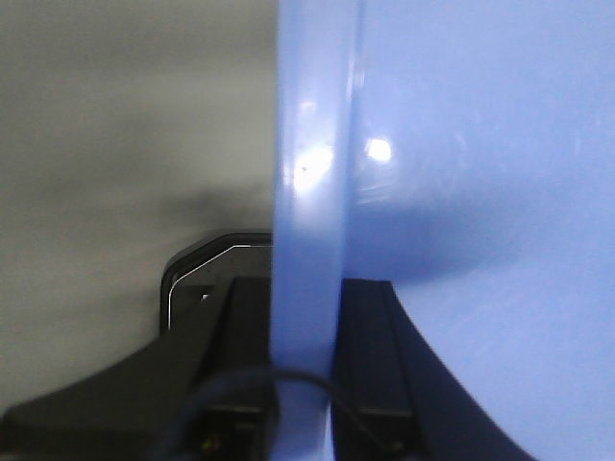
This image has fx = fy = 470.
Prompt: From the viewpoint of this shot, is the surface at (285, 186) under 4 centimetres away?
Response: no

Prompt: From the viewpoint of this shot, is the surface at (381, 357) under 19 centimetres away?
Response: yes

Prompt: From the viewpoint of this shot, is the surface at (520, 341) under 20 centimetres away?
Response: yes

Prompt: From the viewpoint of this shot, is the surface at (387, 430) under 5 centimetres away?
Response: no

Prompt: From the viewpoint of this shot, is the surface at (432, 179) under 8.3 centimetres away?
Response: no

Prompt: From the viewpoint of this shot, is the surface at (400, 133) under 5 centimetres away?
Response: no

